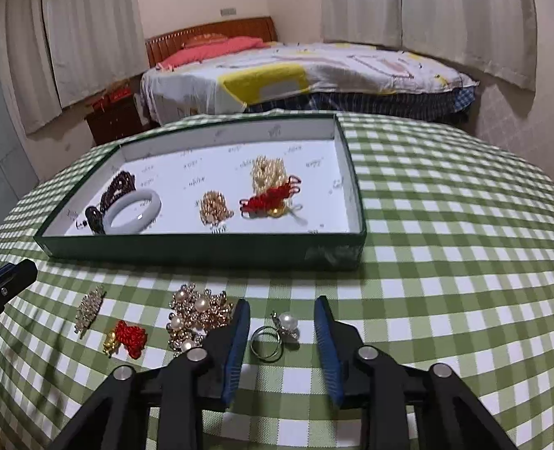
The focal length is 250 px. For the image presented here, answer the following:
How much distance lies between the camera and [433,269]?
151 mm

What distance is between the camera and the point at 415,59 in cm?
95.5

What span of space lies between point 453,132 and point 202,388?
1.751ft

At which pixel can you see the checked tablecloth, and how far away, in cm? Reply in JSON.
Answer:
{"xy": [453, 271], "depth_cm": 14.7}

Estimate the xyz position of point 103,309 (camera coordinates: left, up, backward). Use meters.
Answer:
(0.135, -0.062, -0.153)

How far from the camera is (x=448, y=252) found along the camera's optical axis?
160mm

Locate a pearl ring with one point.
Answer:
(276, 334)

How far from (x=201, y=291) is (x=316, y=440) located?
0.117m

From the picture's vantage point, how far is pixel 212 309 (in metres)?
0.137

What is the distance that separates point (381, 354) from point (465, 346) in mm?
92

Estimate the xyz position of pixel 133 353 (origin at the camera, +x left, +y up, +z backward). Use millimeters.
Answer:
(91, -78, -124)

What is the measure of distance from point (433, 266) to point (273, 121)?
0.247 metres

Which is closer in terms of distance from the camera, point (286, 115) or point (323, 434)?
point (323, 434)

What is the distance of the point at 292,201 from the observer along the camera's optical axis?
21.8 centimetres

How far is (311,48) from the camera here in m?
1.170

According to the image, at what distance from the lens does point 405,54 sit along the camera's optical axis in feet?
3.636

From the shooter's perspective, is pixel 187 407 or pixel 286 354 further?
pixel 286 354

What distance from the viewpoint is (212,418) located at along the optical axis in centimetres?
9.8

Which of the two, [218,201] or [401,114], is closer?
[218,201]
